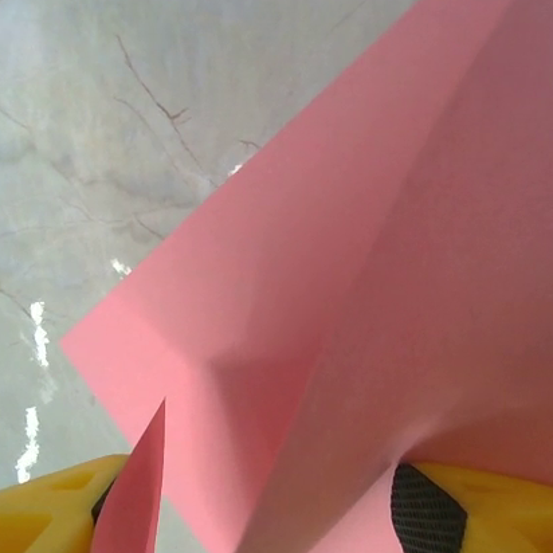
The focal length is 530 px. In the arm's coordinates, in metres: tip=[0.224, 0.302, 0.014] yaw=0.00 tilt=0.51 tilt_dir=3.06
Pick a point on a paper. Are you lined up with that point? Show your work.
Paper: at (126, 525)
Where the gripper would land: (303, 449)
Gap right in the picture ≈ -0.015 m
Gap up in the picture ≈ 0.002 m
Picture right, in the arm's axes = (cos(yaw), sin(yaw)) = (cos(0.00), sin(0.00)) = (1.000, 0.000)
Picture up, in the arm's axes = (-sin(yaw), cos(yaw)) = (0.000, 1.000)
Move = gap right × picture right + gap up × picture up = -0.015 × (1.000, 0.000) + 0.002 × (0.000, 1.000) = (-0.015, 0.002) m
New position = tip + move = (0.224, 0.302) + (-0.015, 0.002) = (0.209, 0.304) m
Distance to move = √((-0.015)² + 0.002²) = 0.015 m
Lined up (within 0.02 m)? 0.015 < 0.02, so yes
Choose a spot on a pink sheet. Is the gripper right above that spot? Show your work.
Pink sheet: at (453, 270)
Where the gripper would land: (303, 449)
Gap right in the picture ≈ 0.023 m
Gap up in the picture ≈ 0.042 m
Picture right, in the arm's axes = (cos(yaw), sin(yaw)) = (cos(0.00), sin(0.00)) = (1.000, 0.000)
Picture up, in the arm's axes = (-sin(yaw), cos(yaw)) = (0.000, 1.000)
Move = gap right × picture right + gap up × picture up = 0.023 × (1.000, 0.000) + 0.042 × (0.000, 1.000) = (0.023, 0.042) m
New position = tip + move = (0.224, 0.302) + (0.023, 0.042) = (0.247, 0.344) m
Distance to move = √(0.023² + 0.042²) = 0.048 m
Lined up (within 0.02 m)? 0.048 ≥ 0.02, so no
